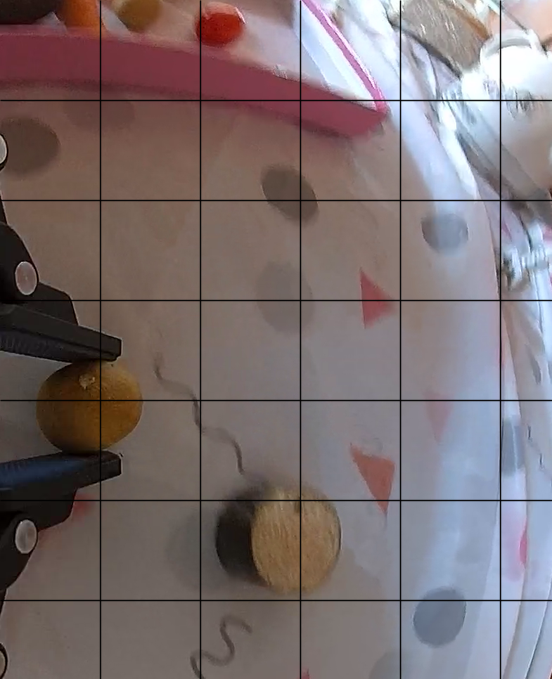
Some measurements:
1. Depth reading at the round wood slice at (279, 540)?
I'd estimate 4.7 inches.
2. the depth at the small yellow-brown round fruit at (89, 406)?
Depth: 3.8 inches.
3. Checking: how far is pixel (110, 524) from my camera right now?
4.6 inches from the camera.
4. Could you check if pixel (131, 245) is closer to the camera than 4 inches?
No.
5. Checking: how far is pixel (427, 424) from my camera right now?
About 8.2 inches from the camera.
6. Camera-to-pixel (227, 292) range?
It's 6.5 inches away.
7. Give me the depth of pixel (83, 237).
I'd say 5.5 inches.
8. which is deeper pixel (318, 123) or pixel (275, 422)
Pixel (318, 123) is more distant.
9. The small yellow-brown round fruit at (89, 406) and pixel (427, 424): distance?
About 6.6 inches apart.
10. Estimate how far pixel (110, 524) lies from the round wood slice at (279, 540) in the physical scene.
Estimated: 2.1 inches.
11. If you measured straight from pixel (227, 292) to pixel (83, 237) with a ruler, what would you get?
~2.3 inches
